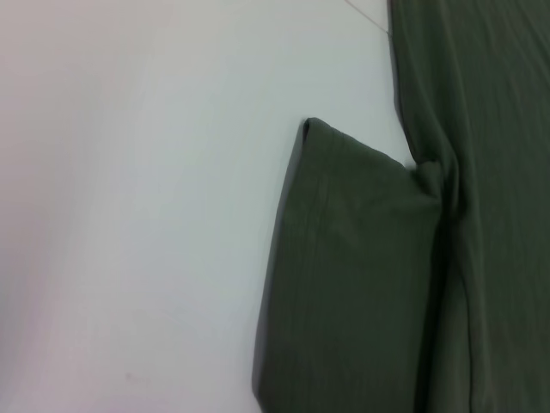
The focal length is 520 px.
I need to know if the spot at (503, 348) is closer than 20 inches to the camera.
=> yes
Depth of the spot at (316, 147) from the viewer?
=> 10.0 inches
The spot at (68, 331) vs the spot at (501, 137): is the first one nearer the camera?
=> yes
What's the distance to the spot at (481, 275) from the camera position?
=> 11.3 inches
please estimate depth for the spot at (202, 259)
=> 7.7 inches
How much distance separates the camera from the spot at (71, 348)?
=> 6.2 inches
